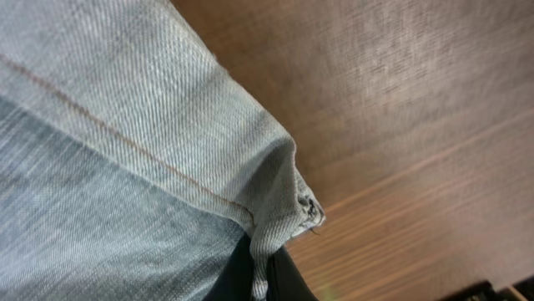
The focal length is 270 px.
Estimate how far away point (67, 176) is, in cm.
7.7
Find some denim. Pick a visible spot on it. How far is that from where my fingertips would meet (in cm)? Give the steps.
Where the fingertips would meet: pixel (263, 249), depth ≈ 9.5 cm
Denim: pixel (113, 75), depth ≈ 6.6 cm
Forward = object depth - fingertip depth = 6.6 - 9.5 = -2.9 cm
Right of the fingertips ≈ -3.7 cm
Down from the fingertips ≈ -5.3 cm
Total distance = √(forward² + right² + down²) = √((-2.9)² + (-3.7)² + (-5.3)²) = 7.1 cm
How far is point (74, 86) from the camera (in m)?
0.065
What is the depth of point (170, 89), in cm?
7.1
